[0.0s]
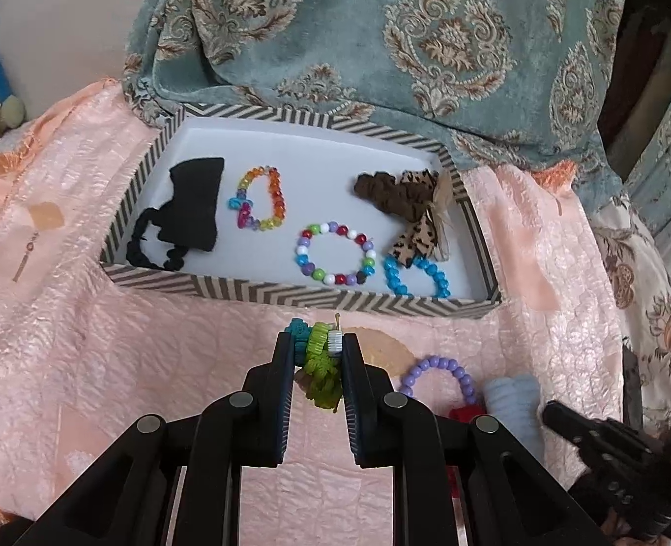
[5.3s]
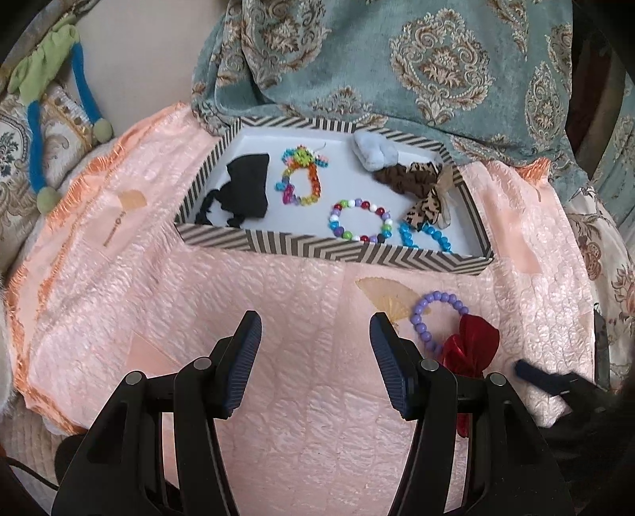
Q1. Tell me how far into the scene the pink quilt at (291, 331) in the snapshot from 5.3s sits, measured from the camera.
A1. 19.3 centimetres.

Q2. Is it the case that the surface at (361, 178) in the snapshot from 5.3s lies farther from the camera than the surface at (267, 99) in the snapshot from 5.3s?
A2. No.

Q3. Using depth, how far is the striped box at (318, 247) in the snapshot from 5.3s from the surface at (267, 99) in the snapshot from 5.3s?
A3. 34.7 centimetres.

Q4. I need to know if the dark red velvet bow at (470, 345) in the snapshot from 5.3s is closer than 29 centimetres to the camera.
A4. Yes.

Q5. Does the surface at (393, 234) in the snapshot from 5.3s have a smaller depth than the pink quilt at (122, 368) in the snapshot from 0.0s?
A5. No.

